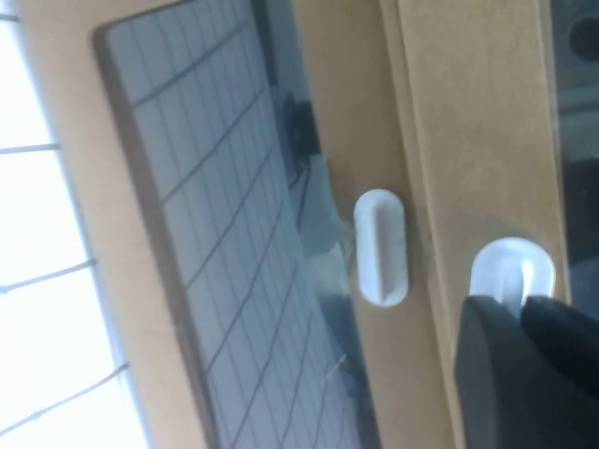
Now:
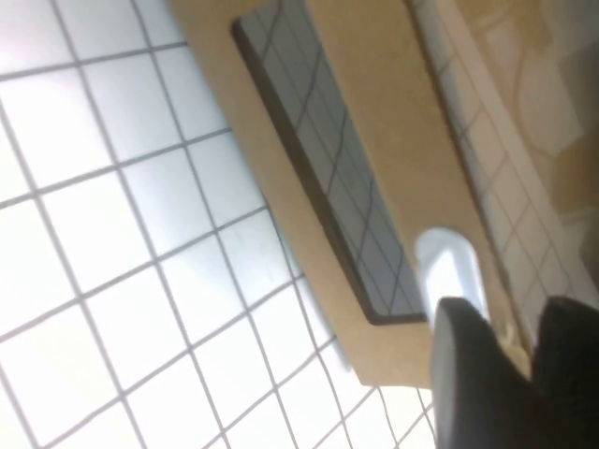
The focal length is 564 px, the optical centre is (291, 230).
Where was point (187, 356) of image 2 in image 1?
out of view
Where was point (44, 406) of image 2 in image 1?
out of view
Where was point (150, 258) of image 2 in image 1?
out of view
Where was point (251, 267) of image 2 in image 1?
out of view
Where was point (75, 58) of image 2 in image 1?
out of view
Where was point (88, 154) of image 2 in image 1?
out of view
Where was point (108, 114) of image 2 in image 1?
out of view
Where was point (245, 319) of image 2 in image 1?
out of view
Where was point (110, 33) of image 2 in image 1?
out of view
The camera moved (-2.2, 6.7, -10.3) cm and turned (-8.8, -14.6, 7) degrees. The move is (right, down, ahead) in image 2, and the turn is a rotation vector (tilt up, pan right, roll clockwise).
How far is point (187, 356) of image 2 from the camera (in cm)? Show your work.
Match in image 1: out of view, so can't triangulate
Depth by eye ≈ 28.4 cm
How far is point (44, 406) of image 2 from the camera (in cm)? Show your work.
Match in image 1: out of view, so can't triangulate
Depth by eye ≈ 23.3 cm
